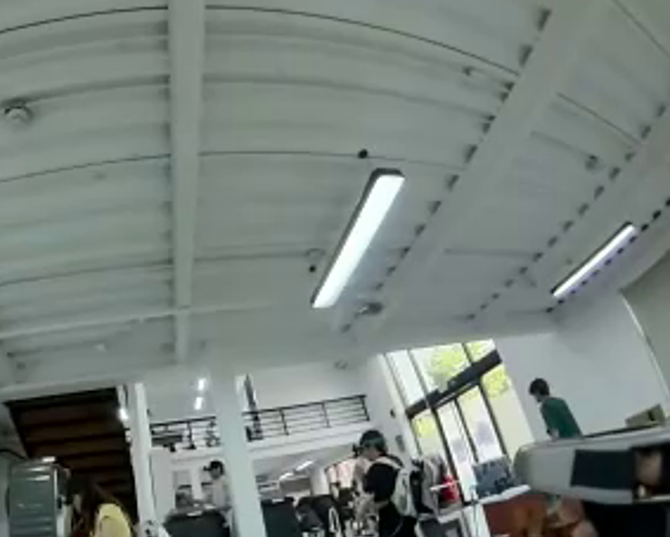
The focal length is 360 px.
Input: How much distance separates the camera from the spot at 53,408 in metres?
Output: 2.8 m
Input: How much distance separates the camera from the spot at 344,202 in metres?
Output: 2.6 m
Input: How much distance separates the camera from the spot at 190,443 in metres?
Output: 4.3 m
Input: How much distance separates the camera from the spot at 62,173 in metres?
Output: 1.6 m
